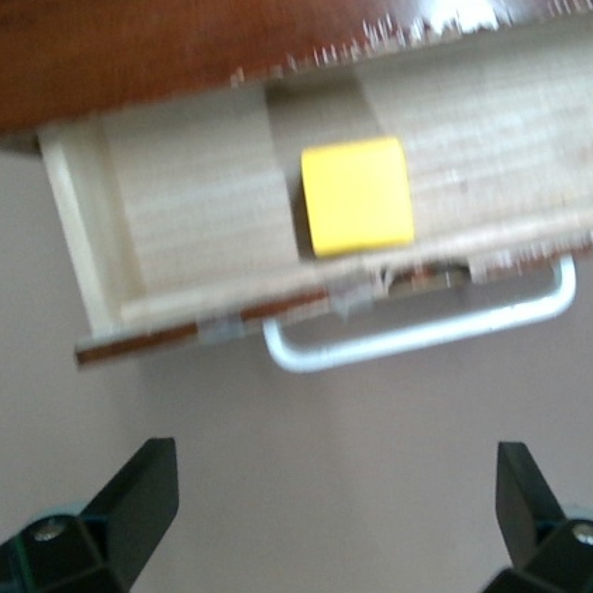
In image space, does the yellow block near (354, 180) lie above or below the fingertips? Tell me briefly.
In the picture, the yellow block near (354, 180) is above the fingertips.

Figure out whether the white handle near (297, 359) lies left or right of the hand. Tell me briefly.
Left for the white handle near (297, 359).

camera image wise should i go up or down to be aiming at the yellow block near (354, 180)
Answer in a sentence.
That's a move up.

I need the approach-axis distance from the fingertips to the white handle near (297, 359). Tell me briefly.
About 5.0 inches, forward only.

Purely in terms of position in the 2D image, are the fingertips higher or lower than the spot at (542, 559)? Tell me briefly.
The fingertips are higher in the 2D image.

